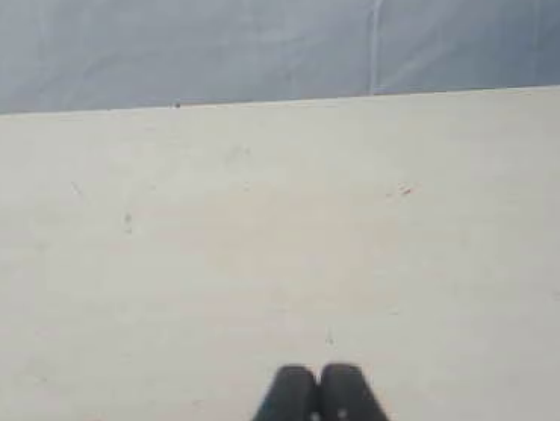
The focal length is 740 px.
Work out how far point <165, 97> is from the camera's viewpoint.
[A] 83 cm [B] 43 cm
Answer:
A
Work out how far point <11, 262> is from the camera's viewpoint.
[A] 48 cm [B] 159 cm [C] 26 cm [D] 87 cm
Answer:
A
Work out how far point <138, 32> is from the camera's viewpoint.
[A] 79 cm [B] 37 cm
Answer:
A
